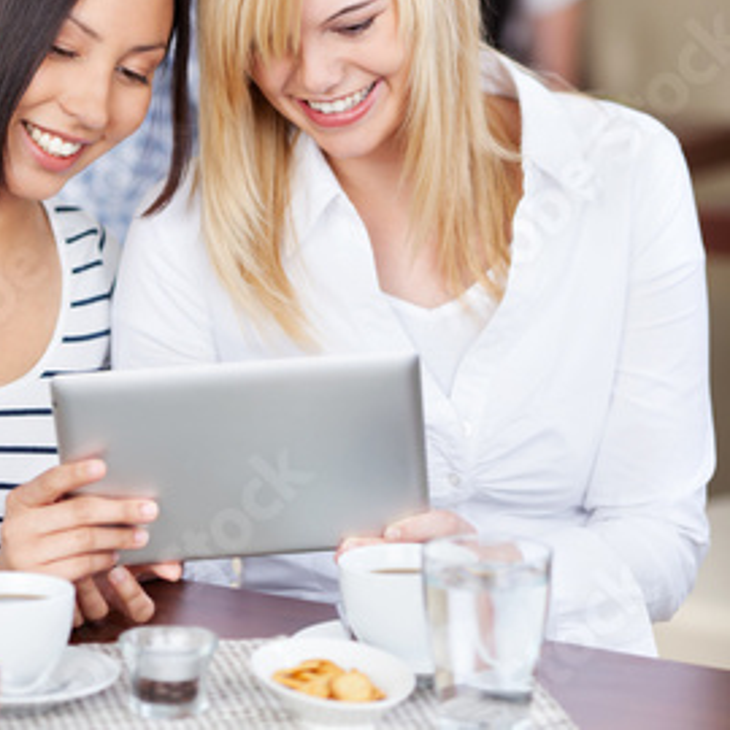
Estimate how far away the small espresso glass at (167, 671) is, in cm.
207.7
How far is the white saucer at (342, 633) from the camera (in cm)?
219.8
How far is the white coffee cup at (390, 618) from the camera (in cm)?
213.4
